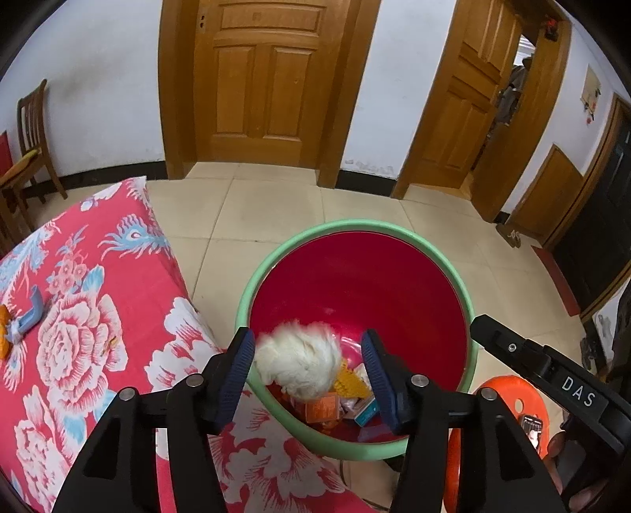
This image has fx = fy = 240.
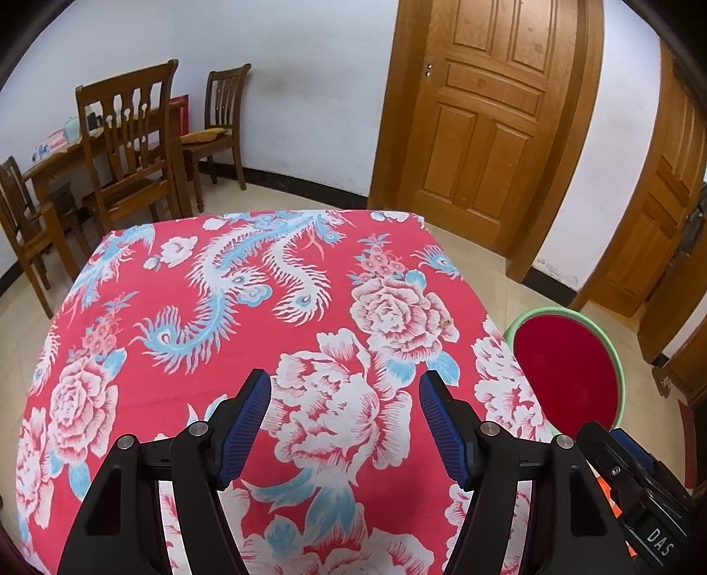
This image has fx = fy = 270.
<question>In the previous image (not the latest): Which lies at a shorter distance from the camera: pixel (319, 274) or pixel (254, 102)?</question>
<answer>Pixel (319, 274).</answer>
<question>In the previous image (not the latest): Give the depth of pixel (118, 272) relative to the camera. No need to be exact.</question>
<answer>17 centimetres.</answer>
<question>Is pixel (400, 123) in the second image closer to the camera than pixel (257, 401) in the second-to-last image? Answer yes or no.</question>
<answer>No.</answer>
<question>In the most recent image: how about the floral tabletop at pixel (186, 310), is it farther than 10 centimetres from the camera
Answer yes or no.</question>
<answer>Yes.</answer>
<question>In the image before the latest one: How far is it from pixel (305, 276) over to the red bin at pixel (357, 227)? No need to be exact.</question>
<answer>9 centimetres.</answer>
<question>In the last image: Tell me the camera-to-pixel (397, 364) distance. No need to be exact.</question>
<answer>24 centimetres.</answer>
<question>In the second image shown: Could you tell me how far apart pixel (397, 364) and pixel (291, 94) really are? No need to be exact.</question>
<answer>167 centimetres.</answer>
